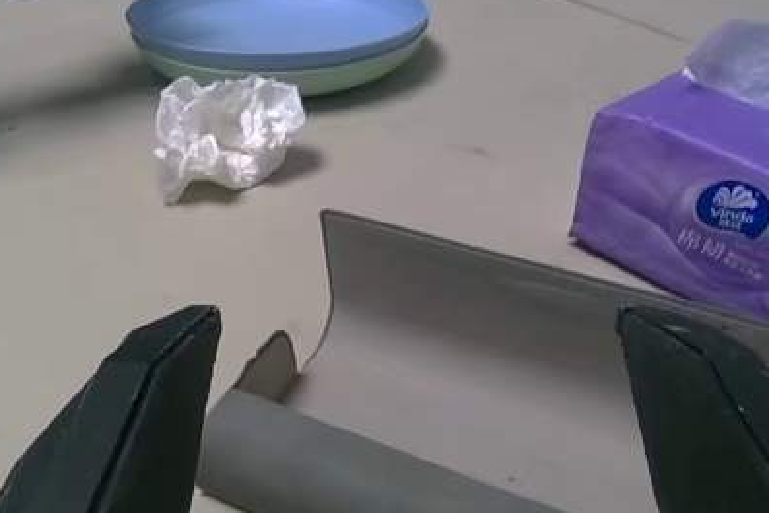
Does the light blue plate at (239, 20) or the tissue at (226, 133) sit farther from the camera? The light blue plate
